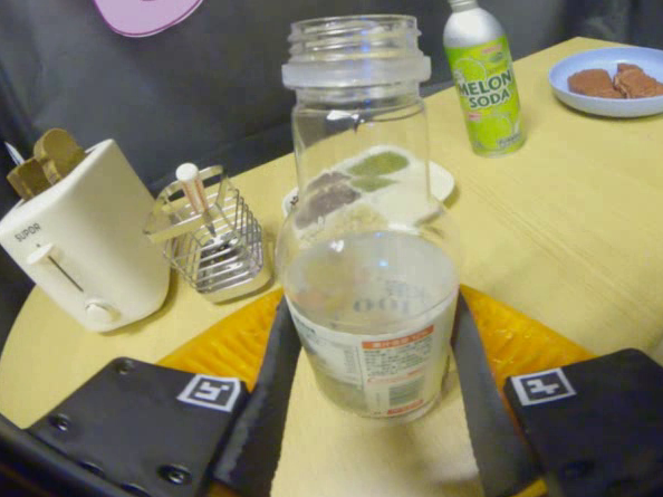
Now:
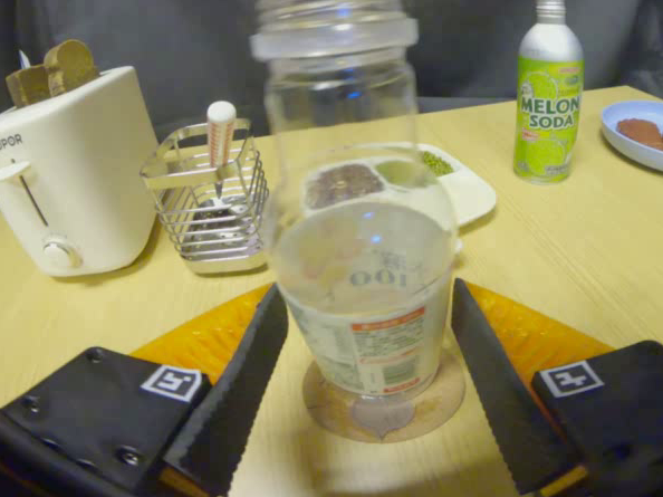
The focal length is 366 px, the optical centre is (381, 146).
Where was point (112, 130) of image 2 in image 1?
[111, 199]
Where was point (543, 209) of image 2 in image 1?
[503, 182]
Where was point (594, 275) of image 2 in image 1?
[558, 235]
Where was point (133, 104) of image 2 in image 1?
[123, 172]
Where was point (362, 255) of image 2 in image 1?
moved
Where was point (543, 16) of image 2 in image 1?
[456, 5]
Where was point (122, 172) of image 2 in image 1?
[129, 234]
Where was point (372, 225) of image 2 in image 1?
moved
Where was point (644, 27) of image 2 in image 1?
out of view
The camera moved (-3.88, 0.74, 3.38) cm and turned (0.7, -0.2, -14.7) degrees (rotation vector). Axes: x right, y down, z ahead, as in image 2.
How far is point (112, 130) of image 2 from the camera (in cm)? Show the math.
Match in image 1: (111, 199)
Lens distortion: too large to triangulate
Depth by eye ≈ 24.5 cm
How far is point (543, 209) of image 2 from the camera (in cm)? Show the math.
Match in image 1: (503, 182)
Lens distortion: too large to triangulate
Depth by eye ≈ 28.9 cm
